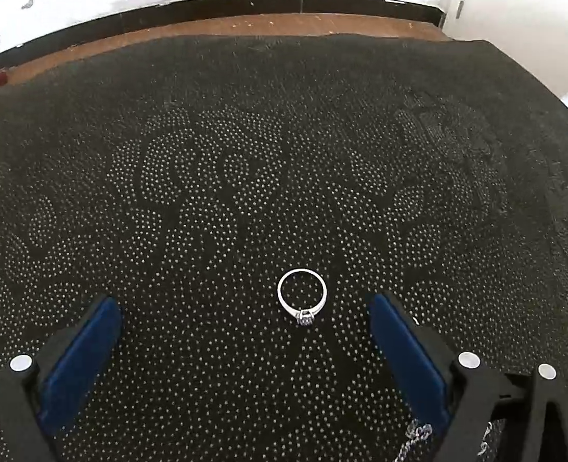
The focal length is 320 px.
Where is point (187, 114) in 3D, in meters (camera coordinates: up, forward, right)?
(0.065, 0.163, -0.053)

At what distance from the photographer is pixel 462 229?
0.142m

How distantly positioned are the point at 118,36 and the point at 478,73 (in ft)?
4.476

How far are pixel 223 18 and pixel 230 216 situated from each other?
135.3 cm

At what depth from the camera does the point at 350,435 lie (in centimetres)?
9.4

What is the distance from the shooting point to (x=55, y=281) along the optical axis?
0.108 m

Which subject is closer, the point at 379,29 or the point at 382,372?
the point at 382,372

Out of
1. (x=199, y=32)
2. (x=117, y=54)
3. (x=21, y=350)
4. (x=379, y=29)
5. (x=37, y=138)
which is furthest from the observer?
(x=379, y=29)

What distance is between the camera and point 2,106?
162mm

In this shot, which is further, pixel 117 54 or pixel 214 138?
pixel 117 54

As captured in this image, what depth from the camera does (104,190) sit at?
0.133m

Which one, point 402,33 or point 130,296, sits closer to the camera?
point 130,296

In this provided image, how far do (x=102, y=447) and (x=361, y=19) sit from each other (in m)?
1.624

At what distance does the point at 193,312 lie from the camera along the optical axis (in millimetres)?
111

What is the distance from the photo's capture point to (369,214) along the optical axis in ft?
0.461

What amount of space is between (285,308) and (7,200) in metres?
0.155

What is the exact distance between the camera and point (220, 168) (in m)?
0.146

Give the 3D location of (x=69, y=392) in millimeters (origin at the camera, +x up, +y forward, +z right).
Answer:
(-45, 63, -55)

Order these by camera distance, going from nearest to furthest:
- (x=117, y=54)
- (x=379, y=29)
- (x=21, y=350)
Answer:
(x=21, y=350) < (x=117, y=54) < (x=379, y=29)

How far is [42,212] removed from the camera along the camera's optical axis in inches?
4.85

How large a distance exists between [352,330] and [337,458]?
0.049 meters

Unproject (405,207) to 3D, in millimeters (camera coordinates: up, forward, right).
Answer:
(10, 145, 58)

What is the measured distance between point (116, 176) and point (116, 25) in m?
1.347
